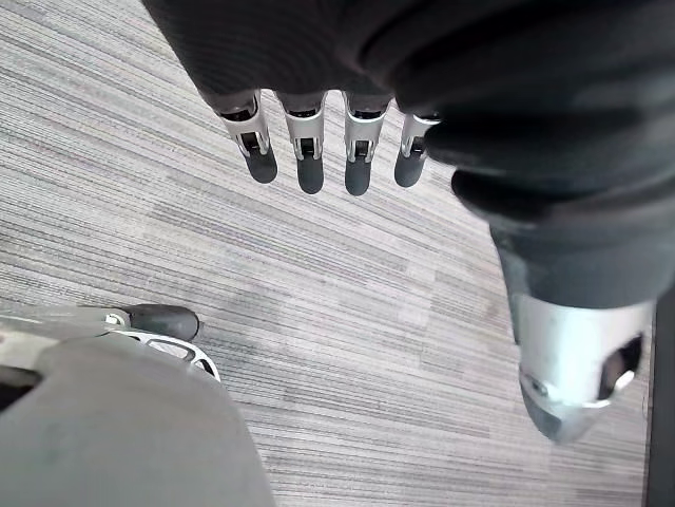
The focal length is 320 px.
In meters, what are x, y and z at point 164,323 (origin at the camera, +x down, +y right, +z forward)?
(0.090, -0.279, 0.489)

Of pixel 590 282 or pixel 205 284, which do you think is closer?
pixel 590 282

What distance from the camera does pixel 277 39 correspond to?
0.069 meters

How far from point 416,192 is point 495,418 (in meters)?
0.568

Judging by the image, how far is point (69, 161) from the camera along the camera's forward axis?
0.491 m

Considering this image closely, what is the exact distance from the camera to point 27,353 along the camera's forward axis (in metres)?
0.136

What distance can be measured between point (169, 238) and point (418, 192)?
0.530 m

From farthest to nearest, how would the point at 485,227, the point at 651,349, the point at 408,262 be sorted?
the point at 651,349 → the point at 485,227 → the point at 408,262

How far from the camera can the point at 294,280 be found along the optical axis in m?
0.607

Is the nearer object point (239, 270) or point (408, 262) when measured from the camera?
point (239, 270)

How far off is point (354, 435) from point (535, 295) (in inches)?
24.94

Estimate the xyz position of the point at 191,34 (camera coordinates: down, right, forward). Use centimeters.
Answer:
(-5.1, -3.4, 7.0)

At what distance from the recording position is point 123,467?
0.104 meters

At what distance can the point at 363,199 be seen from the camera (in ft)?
2.264

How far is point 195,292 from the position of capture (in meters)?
0.537

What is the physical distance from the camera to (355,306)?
653 mm

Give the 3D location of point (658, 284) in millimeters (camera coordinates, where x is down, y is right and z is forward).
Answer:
(4, 64, 65)

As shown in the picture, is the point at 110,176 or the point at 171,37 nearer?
the point at 171,37

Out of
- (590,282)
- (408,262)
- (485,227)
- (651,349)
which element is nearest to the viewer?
(590,282)

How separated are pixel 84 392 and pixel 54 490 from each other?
0.162ft

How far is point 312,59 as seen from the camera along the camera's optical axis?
75 millimetres

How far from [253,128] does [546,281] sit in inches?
4.73

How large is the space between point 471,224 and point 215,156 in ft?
2.012
